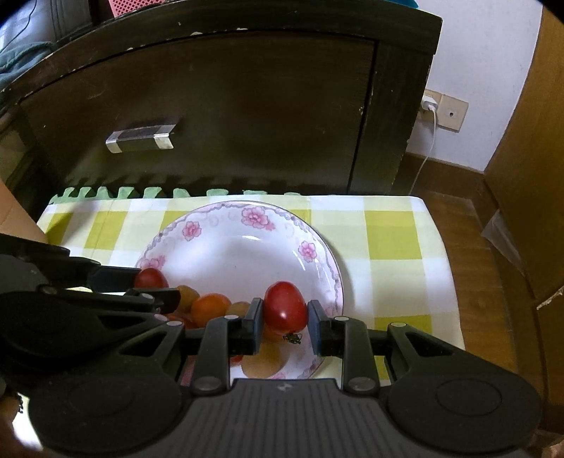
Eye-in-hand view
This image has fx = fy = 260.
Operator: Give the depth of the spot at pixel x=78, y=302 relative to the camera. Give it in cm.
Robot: 8.7cm
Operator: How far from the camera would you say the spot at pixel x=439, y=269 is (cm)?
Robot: 22.7cm
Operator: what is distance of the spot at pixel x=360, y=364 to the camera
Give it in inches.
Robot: 2.6in
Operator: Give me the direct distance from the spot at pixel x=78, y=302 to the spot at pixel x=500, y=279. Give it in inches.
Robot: 31.5in
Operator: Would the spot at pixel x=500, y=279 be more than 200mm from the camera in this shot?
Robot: yes
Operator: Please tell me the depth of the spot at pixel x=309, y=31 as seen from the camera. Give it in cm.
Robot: 14.7cm
